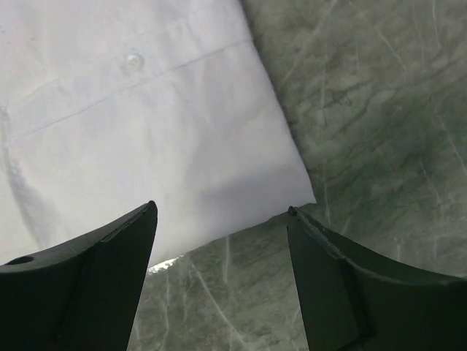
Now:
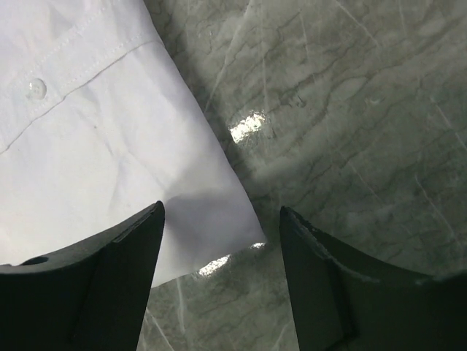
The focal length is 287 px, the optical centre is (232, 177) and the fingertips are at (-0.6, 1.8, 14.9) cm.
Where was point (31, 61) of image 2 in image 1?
[131, 38]
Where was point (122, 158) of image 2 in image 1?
[207, 129]
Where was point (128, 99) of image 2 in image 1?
[220, 83]
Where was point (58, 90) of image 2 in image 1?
[156, 66]
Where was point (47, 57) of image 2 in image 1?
[151, 38]
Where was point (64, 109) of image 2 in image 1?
[159, 83]
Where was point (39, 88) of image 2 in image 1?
[137, 62]
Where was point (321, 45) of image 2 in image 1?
[368, 63]
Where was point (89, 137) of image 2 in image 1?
[180, 108]
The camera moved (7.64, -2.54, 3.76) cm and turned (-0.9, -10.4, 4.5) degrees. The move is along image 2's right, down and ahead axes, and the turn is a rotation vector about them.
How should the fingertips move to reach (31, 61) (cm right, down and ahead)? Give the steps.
Same point in image 1: (131, 38)
Lens distortion: small
With the camera's turn undone = (131, 38) rotated by (0.9, 10.4, -4.5) degrees = (176, 45)
Disparity in x = 176 - 31 = 145 px
Pixels from centre = 176 - 232 = -56 px
Depth = (focal length * move right - pixels from centre * move ahead) / disparity = (287 * 7.64 - (-56) * 3.76) / 145 = (2192.68 - (-210.56)) / 145 = 2403.24 / 145 = 16.6 cm
Right of the camera: about -11.8 cm
Down from the camera: about -6.8 cm
Offset = (right, down, depth) - fingertips = (-11.8, -6.8, 16.6) - (-0.6, 1.8, 14.9) = (-11.2, -8.6, 1.7) cm
Would the fingertips close on that exact spot? no
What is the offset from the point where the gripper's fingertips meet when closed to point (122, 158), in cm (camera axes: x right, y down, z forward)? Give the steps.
Same point in image 1: (207, 129)
Lens distortion: small
With the camera's turn undone = (207, 129) rotated by (0.9, 10.4, -4.5) degrees = (255, 124)
Disparity in x = 255 - 122 = 133 px
Pixels from centre = 255 - 232 = 23 px
Depth = (focal length * move right - pixels from centre * move ahead) / disparity = (287 * 7.64 - 23 * 3.76) / 133 = (2192.68 - 86.48) / 133 = 2106.2 / 133 = 15.8 cm
Right of the camera = (x - centre x) * depth / focal length = (122 - 232) * 15.8 / 287 = -6.1 cm
Down from the camera = (y - centre y) * depth / focal length = (158 - 177) * 15.8 / 287 = -1.0 cm
Offset = (right, down, depth) - fingertips = (-6.1, -1.0, 15.8) - (-0.6, 1.8, 14.9) = (-5.5, -2.8, 0.9) cm
Would the fingertips close on that exact spot? no
